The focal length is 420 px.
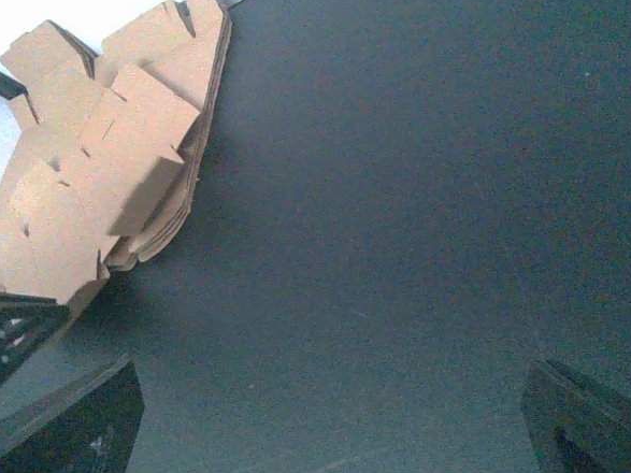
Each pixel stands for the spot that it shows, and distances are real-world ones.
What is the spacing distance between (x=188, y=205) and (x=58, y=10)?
0.428 meters

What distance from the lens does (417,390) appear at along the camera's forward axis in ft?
0.800

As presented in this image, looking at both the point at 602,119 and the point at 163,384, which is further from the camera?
the point at 163,384

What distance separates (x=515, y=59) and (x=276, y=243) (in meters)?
0.221

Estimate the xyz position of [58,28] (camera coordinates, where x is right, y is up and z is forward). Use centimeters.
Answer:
(-39.1, 31.7, 63.7)

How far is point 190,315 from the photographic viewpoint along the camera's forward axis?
37.4 centimetres

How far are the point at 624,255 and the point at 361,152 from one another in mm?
188

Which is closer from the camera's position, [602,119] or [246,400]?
[602,119]

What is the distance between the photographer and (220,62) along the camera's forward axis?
19.28 inches

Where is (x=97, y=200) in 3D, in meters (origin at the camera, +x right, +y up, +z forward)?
(-0.270, 0.044, 0.520)

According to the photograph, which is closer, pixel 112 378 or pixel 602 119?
pixel 112 378

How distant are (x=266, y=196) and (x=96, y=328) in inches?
9.61

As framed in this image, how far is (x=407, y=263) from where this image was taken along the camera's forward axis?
10.87 inches

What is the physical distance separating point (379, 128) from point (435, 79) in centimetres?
5.5

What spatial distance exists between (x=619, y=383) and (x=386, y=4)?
0.346m

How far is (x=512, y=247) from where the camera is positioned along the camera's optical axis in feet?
0.797

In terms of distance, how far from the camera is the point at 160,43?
0.562 meters

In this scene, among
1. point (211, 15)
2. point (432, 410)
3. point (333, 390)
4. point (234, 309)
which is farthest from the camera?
point (211, 15)

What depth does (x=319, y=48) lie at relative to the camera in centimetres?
41.1

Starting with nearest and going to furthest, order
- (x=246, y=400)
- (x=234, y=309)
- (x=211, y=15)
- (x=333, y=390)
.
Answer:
(x=333, y=390) < (x=246, y=400) < (x=234, y=309) < (x=211, y=15)

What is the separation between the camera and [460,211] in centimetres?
26.9

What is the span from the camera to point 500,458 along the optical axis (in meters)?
0.209

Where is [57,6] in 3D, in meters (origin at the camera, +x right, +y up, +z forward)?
(-0.371, 0.330, 0.602)
